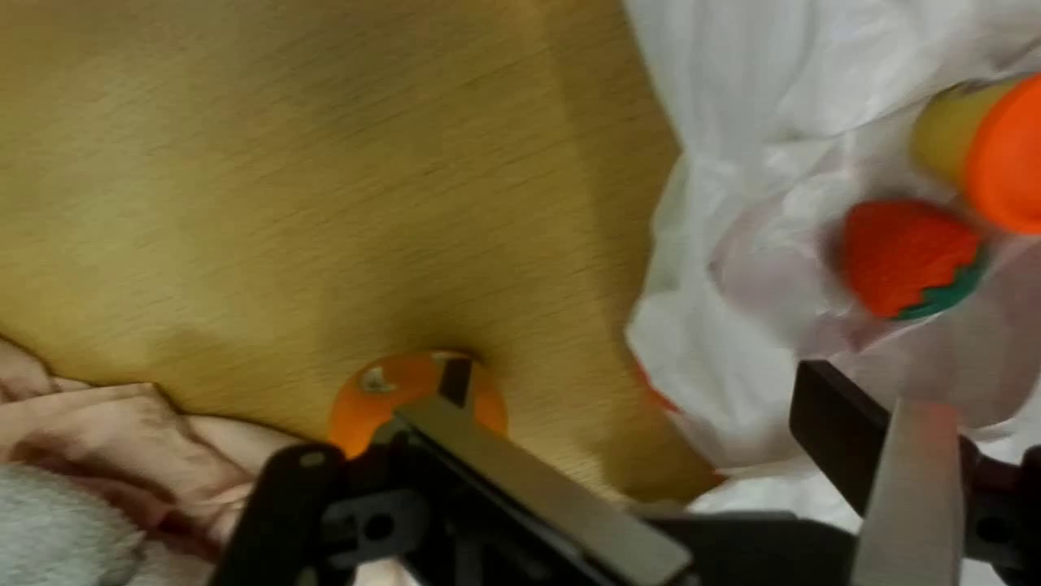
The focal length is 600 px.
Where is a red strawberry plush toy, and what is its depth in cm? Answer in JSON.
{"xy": [903, 256], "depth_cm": 22.6}
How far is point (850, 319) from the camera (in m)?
0.263
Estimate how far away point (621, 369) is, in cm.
28.8
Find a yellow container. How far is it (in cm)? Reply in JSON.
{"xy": [947, 137], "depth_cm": 20.9}
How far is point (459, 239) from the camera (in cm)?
26.9
